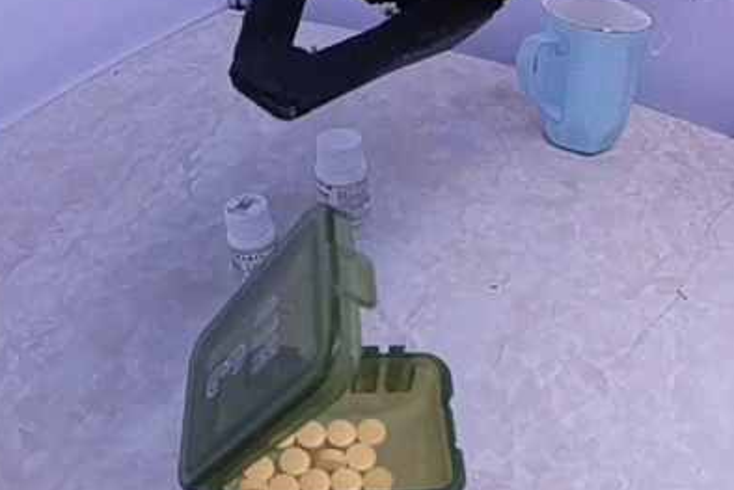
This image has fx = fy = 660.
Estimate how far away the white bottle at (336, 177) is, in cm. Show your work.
True size ~ 3.3 cm
Opposite edges: (315, 177), (367, 177)
Apparent size = 367 - 315 = 52 px
Depth = focal length * true size / apparent size = 660 * 3.3 / 52 = 41.9 cm
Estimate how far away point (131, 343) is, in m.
0.37
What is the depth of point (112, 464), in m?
0.31
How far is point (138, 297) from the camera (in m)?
0.40
